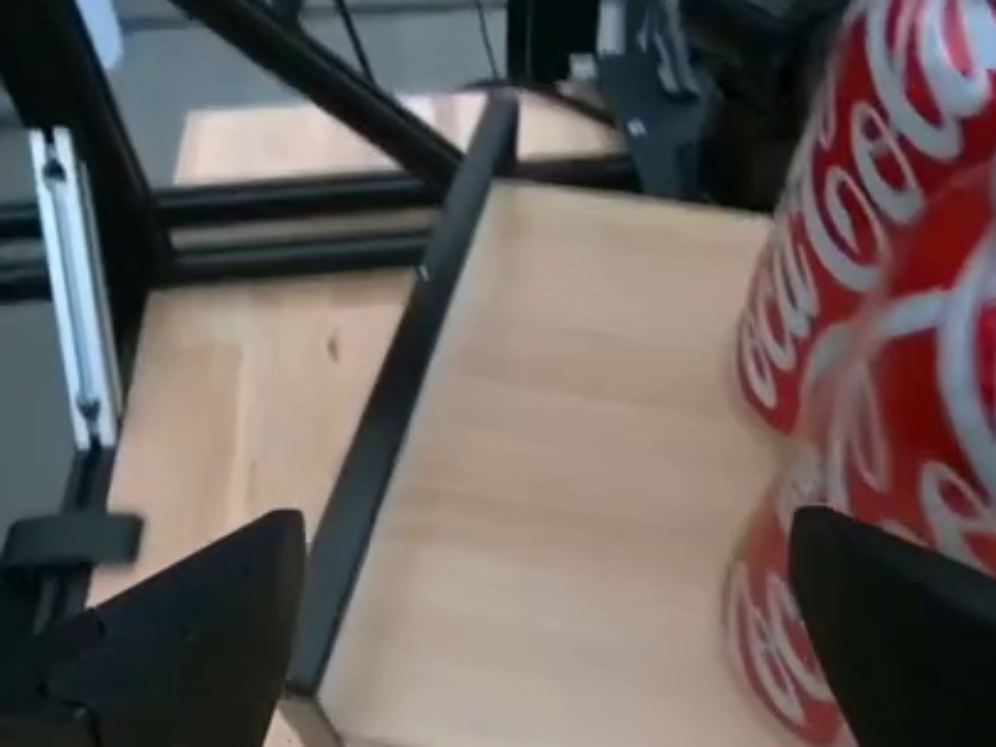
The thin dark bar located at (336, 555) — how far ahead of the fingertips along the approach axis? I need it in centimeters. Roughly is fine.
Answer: About 5 cm.
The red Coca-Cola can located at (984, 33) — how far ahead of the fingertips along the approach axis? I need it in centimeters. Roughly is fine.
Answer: About 5 cm.
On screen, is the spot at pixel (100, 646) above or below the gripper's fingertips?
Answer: In the picture, the spot at pixel (100, 646) is below the gripper's fingertips.
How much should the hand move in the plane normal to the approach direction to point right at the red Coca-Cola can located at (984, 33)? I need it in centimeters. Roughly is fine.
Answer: The gripper should go 8 cm to the right and 7 cm up.
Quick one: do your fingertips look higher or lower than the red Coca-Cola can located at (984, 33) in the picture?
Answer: The fingertips are lower in the picture.
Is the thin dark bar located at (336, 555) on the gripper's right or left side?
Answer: Looks like left.
